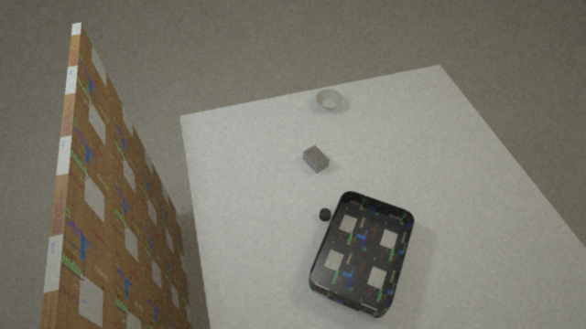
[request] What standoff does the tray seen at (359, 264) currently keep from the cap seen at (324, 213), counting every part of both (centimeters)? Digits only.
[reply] 0.9
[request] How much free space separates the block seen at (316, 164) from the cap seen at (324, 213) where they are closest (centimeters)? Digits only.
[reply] 12.4
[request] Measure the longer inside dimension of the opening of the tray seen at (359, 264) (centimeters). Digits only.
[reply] 26.2
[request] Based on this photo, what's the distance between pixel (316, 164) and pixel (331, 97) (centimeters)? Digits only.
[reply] 29.9
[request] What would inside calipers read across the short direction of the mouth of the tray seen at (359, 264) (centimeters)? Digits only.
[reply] 18.6
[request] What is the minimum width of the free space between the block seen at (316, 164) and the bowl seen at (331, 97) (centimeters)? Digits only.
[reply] 16.0
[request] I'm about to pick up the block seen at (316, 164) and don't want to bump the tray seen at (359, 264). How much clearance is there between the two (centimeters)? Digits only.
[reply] 11.8
